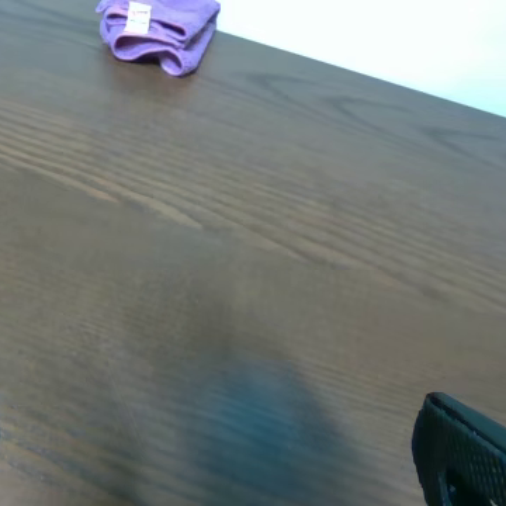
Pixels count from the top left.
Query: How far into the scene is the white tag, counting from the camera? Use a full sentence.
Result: Along the camera's viewing axis, the white tag is 42.6 cm out.
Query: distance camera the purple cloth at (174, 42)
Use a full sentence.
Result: Measured from the camera, the purple cloth at (174, 42) is 43.1 cm away.
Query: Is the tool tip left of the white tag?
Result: no
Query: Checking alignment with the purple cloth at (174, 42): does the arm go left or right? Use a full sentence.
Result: To bring the tool in line with the purple cloth at (174, 42), nudge it left.
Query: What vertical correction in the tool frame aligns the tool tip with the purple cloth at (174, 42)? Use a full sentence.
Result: The up/down offset of the purple cloth at (174, 42) from the tool axis, in the gripper frame, is 6.2 cm up.
